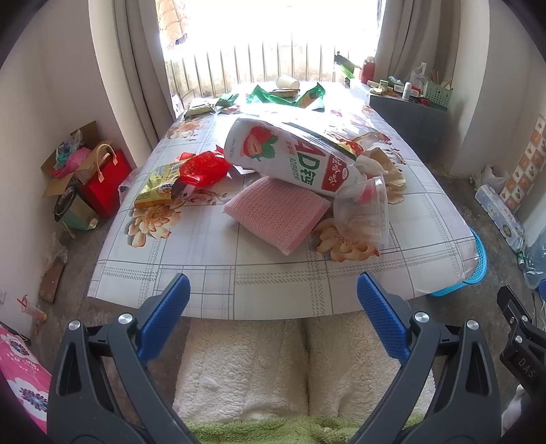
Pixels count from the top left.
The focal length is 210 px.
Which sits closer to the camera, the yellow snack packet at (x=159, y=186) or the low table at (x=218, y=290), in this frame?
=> low table
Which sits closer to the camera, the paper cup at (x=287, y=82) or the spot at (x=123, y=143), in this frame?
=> paper cup at (x=287, y=82)
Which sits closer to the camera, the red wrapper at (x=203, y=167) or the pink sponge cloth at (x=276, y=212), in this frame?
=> pink sponge cloth
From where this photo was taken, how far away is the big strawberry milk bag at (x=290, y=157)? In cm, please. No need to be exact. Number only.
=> 23
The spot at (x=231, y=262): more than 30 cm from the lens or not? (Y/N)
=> N
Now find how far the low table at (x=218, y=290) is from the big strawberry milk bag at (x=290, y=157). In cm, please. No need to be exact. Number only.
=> 17
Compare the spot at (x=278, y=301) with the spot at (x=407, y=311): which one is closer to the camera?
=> spot at (x=407, y=311)
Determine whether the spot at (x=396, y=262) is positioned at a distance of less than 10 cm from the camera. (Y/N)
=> N
